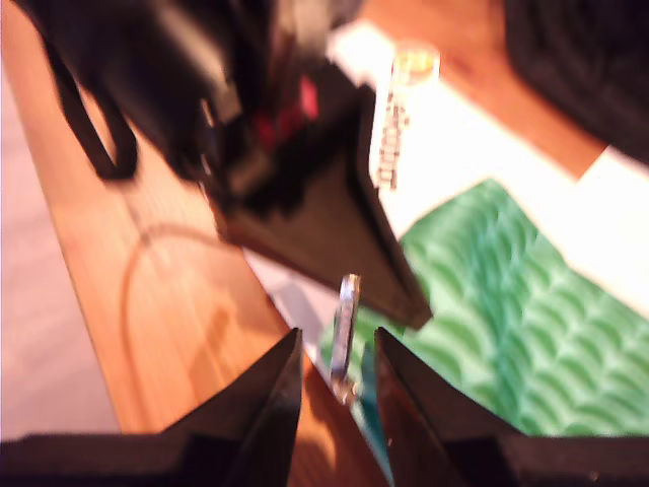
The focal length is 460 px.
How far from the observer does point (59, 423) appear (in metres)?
0.899

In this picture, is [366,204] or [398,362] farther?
[366,204]

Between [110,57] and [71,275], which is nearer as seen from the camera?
[110,57]

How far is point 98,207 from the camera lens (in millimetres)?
292

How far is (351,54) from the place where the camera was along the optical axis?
0.390 meters

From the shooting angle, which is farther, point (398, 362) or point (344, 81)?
point (344, 81)

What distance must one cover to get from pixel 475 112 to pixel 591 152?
8.5cm

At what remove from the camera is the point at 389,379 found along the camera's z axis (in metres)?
0.108

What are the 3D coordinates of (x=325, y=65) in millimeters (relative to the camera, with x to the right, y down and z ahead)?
(-2, -50, 128)

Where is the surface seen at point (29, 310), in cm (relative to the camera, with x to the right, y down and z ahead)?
(-67.9, 14.6, 103.9)

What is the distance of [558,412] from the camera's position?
0.191 metres

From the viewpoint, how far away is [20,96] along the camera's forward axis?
357mm

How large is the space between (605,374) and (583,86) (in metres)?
0.233

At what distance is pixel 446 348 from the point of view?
0.193 m

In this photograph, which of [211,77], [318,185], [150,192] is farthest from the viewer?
[150,192]

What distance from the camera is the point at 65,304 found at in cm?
105.0

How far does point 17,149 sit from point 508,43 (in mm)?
1436

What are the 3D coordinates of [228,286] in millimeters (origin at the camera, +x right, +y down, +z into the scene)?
(-58, 23, 258)

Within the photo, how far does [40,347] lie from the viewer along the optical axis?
989mm

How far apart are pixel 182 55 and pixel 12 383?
3.514 ft

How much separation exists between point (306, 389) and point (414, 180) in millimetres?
154

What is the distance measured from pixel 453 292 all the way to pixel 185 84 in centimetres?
13.6

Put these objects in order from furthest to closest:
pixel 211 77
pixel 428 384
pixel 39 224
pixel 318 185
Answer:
pixel 39 224, pixel 318 185, pixel 211 77, pixel 428 384
